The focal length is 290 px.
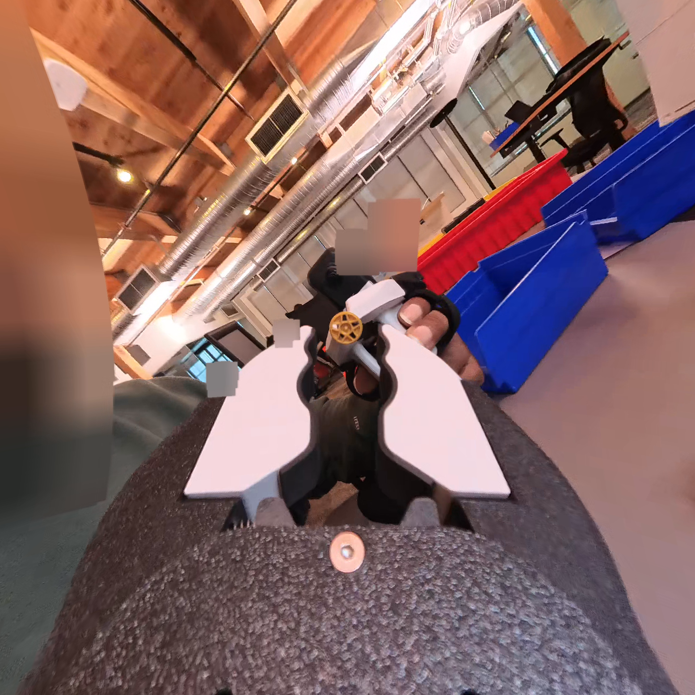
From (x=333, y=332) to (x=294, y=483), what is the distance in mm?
82

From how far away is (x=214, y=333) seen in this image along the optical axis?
0.704 meters

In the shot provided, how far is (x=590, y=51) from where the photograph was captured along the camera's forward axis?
7.464ft

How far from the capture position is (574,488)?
23.0cm

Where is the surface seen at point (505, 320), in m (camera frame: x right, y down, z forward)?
(0.194, -0.033, 0.358)

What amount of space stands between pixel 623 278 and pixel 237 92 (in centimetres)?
428.2

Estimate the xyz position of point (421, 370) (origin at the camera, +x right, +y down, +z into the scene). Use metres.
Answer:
(0.025, 0.008, 0.098)

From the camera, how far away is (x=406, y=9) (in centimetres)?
280.0

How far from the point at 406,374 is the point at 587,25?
22.300 feet

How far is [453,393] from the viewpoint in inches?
3.50

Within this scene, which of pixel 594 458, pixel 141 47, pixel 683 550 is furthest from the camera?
pixel 141 47

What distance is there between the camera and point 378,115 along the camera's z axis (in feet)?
16.180

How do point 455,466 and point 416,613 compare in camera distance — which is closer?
point 416,613

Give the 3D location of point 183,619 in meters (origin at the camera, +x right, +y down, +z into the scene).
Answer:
(-0.024, 0.039, 0.042)

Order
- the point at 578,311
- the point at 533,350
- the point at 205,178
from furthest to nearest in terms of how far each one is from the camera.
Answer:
the point at 205,178
the point at 578,311
the point at 533,350

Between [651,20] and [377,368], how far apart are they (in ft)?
1.166

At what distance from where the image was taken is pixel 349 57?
2907 mm

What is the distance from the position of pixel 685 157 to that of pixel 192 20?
11.978ft

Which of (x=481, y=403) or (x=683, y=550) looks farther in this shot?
(x=683, y=550)

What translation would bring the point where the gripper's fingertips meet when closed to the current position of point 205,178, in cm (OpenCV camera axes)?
(-191.1, -226.2, 376.8)

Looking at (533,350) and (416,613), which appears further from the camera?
(533,350)

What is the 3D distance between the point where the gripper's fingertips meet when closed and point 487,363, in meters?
0.262

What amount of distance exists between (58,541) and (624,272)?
0.693 meters

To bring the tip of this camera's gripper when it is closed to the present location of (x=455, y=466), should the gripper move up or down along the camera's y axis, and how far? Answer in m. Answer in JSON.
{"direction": "down", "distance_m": 0.036}

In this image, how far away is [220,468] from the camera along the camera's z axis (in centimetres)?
6.7

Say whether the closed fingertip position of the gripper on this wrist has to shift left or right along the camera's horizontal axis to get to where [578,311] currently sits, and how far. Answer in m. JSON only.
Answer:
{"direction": "right", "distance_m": 0.327}

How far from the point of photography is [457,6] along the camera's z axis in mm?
3804
